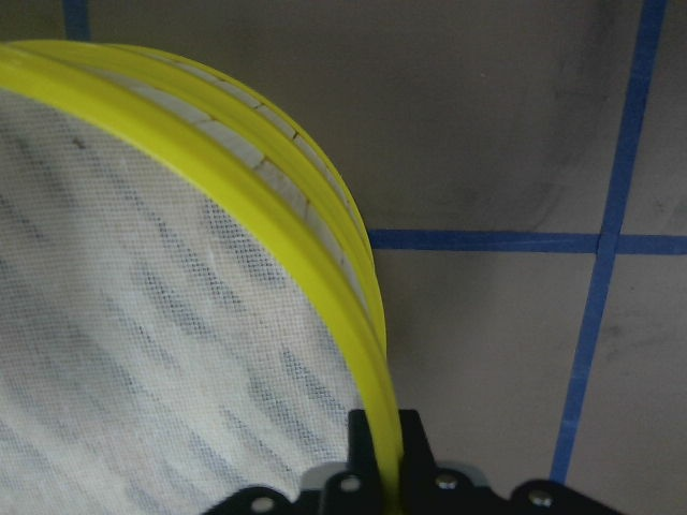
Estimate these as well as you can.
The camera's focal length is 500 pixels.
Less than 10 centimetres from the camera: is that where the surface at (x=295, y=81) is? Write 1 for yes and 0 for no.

0

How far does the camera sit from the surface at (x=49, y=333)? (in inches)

Its depth is about 7 inches.

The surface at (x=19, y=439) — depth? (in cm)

The surface at (x=19, y=439) sits about 18 centimetres away.

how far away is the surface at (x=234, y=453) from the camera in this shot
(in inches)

Estimated at 7 inches.

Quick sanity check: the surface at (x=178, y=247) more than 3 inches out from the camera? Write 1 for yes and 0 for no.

1

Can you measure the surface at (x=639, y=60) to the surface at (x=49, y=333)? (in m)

My estimate is 0.26 metres.

